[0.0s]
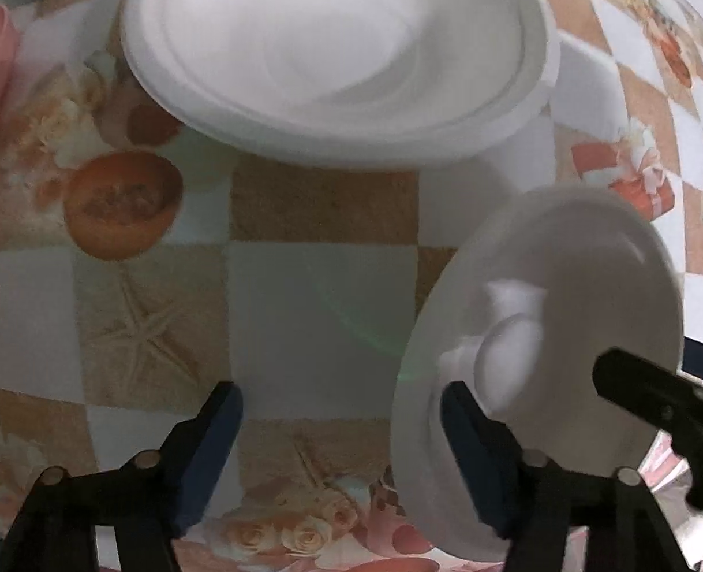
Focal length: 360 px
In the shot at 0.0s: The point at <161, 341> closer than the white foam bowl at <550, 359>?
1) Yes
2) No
1)
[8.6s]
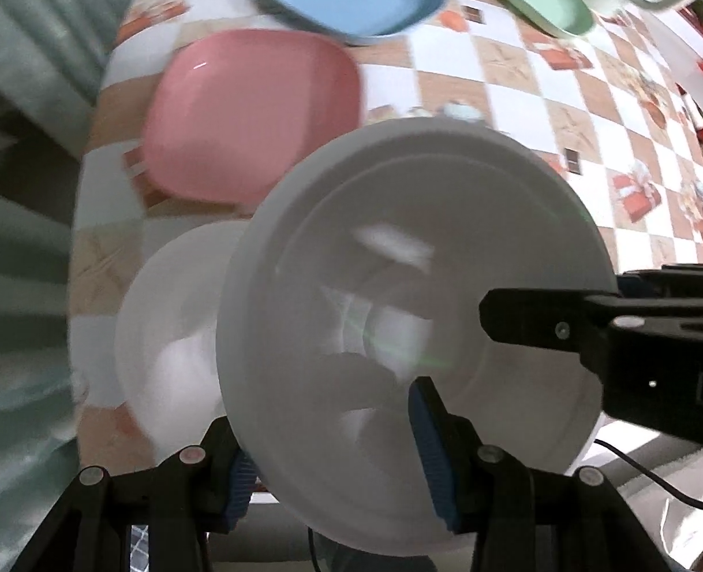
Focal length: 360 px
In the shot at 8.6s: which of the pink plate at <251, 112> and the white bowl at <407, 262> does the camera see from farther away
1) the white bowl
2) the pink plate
2)
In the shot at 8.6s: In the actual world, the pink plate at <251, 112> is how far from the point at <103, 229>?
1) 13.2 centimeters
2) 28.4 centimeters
1)
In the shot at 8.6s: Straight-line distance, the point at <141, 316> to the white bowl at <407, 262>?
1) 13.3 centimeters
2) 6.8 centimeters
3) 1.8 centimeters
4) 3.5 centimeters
1)
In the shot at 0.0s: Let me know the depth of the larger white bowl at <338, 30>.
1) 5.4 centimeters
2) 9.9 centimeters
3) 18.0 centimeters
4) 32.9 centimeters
2)
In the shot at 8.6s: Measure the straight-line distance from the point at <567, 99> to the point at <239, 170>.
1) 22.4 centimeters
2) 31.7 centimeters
2)
